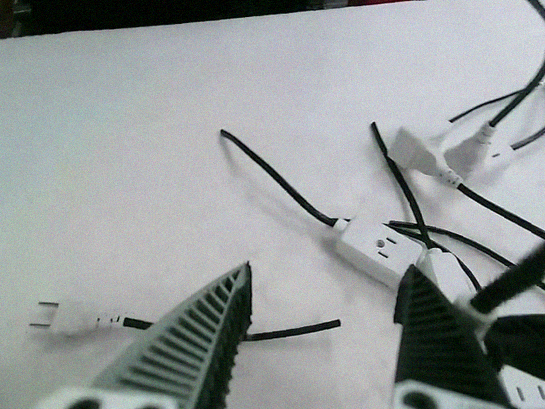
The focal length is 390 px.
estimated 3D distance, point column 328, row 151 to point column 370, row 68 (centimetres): 9.1
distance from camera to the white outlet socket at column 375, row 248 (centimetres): 22.8
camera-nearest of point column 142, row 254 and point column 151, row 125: point column 142, row 254
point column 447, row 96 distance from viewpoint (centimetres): 30.1
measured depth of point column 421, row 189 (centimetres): 25.9
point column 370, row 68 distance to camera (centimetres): 30.9
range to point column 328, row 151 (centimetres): 26.9
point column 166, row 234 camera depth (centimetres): 23.9
